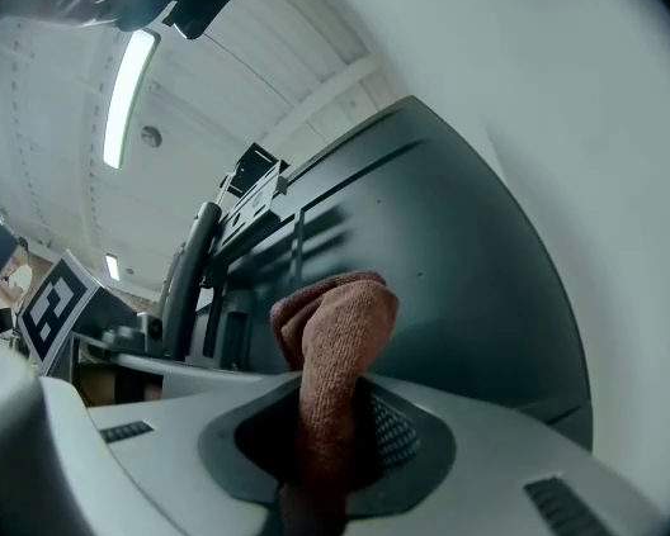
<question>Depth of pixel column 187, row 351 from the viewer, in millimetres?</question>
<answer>250 millimeters from the camera.</answer>
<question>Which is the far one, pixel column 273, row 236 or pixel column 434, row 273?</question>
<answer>Pixel column 273, row 236 is the more distant one.</answer>
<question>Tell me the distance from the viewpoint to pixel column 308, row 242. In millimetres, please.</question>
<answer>289 millimeters, roughly.</answer>
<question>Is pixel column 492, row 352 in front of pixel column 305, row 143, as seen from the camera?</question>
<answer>yep</answer>
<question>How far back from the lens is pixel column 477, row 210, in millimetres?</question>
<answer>Roughly 152 millimeters.</answer>
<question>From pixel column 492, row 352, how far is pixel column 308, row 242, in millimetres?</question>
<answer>Approximately 258 millimeters.</answer>
